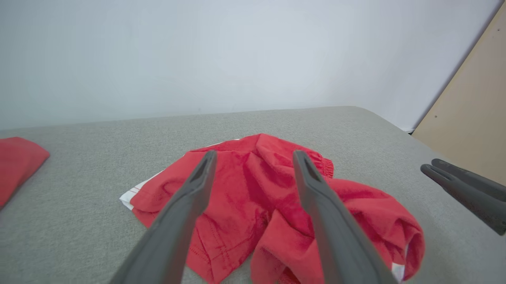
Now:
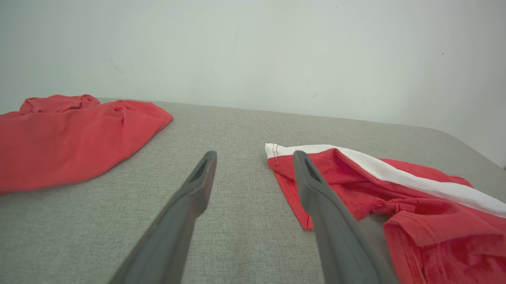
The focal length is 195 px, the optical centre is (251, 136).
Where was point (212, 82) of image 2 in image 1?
[115, 88]
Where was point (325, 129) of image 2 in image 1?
[248, 129]
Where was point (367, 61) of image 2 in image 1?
[287, 47]
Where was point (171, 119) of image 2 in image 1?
[46, 156]
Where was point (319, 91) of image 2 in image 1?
[244, 83]
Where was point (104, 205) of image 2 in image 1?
out of view
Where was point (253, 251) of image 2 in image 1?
out of view
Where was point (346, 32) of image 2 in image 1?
[261, 18]
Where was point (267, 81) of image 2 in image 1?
[185, 79]
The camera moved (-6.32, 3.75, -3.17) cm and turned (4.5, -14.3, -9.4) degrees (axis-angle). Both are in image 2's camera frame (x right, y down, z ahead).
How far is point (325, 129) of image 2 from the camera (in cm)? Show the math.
Same point in image 1: (248, 129)
Lens distortion: small
Without the rotation = (248, 129) rotated by (-4.5, 14.3, 9.4) degrees = (297, 148)
Parallax in x = 297 - 325 = -28 px
Pixels from centre = 297 - 251 = 46 px
Depth = (focal length * move right - pixels from centre * move ahead) / parallax = (195 * (-6.32) - 46 * (-3.17)) / (-28) = (-1232.4 - (-145.82)) / (-28) = -1086.58 / (-28) = 38.8 cm
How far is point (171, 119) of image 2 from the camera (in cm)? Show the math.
Same point in image 1: (46, 156)
Lens distortion: too large to triangulate
Estimated depth ~ 31.9 cm
